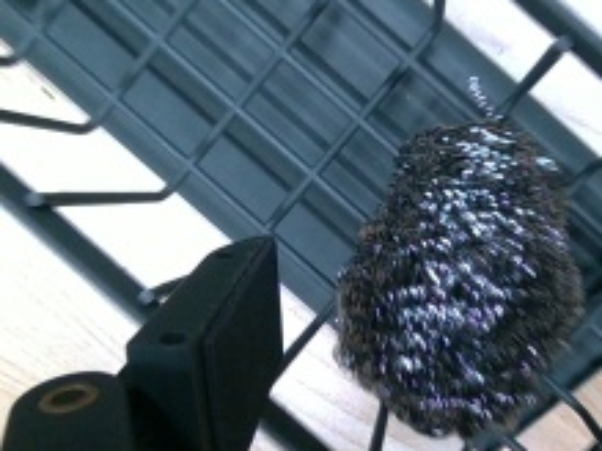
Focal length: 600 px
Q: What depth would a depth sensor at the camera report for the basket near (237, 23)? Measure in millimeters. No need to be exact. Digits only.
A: 189
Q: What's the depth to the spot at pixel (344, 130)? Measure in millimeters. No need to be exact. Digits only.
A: 182
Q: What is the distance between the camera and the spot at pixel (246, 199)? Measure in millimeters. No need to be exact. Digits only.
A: 197
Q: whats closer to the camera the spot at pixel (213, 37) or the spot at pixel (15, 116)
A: spot at pixel (213, 37)
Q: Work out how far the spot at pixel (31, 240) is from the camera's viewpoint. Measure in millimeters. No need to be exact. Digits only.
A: 233
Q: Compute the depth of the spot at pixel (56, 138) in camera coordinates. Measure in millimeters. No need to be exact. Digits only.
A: 228
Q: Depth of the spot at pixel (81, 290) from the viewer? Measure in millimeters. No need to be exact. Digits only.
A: 230
